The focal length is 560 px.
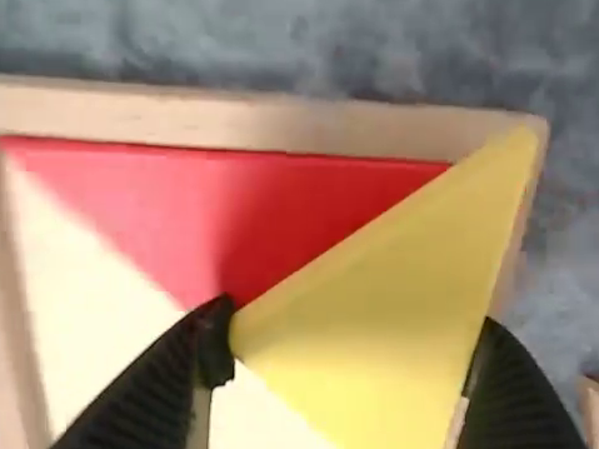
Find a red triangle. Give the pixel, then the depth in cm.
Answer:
(245,208), 11.4 cm

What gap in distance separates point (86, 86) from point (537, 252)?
0.332ft

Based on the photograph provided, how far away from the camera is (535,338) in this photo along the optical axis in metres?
0.137

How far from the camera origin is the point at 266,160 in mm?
110

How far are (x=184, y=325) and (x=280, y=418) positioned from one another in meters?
0.053

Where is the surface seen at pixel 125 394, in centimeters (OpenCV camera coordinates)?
(-2.8, 2.8, 9.3)

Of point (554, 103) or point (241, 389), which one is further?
point (241, 389)

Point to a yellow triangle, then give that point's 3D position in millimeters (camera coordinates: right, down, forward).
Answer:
(388, 320), at (16, 18, 104)

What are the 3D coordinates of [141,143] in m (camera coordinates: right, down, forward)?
(-0.030, -0.016, 0.111)

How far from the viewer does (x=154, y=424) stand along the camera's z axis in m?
0.088

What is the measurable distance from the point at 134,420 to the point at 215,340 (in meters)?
0.023

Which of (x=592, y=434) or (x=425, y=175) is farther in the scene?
(x=592, y=434)

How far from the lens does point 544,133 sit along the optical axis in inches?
4.24

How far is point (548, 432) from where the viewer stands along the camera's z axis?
0.085 meters

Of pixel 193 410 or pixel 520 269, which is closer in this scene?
pixel 193 410

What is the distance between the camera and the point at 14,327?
134mm

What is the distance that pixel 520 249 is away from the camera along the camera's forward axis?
0.127 metres

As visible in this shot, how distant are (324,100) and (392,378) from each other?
0.184 feet

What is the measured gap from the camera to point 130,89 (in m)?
0.109
